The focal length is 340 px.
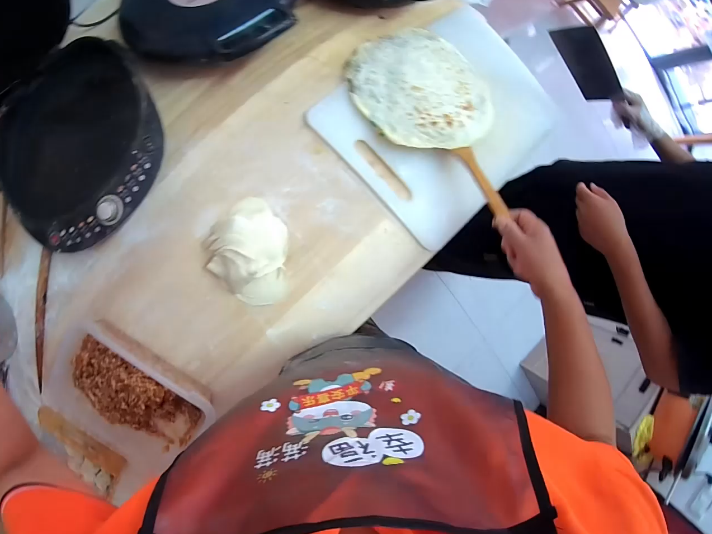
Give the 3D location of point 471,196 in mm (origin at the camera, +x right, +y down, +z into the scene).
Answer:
(188, -116, 528)

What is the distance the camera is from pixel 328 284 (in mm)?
521

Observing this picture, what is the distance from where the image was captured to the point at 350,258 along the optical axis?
52.3cm

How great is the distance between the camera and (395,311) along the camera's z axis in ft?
4.555

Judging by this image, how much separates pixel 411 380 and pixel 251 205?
332 millimetres

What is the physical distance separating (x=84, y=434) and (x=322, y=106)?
68.3 centimetres

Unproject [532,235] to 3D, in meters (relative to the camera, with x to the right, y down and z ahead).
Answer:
(0.236, -0.048, 0.414)

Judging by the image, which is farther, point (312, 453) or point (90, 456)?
point (90, 456)

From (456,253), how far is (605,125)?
526 millimetres

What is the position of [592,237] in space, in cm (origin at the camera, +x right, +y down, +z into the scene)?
(39.0, -6.1, 46.6)

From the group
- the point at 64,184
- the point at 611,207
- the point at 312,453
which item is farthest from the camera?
the point at 611,207

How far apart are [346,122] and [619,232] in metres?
0.451

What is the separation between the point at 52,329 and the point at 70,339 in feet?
0.190

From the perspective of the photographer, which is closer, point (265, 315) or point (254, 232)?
point (254, 232)

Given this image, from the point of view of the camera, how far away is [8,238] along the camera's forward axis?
37.1cm

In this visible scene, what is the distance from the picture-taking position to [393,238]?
0.530 m

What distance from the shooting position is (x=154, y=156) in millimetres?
388

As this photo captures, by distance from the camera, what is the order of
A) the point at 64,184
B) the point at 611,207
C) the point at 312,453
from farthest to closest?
the point at 611,207
the point at 64,184
the point at 312,453

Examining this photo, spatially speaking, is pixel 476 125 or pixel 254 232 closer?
pixel 254 232

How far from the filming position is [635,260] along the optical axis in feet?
1.335

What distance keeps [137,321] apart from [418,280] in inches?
48.07

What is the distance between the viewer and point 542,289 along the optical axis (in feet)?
1.287

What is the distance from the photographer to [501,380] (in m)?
1.439
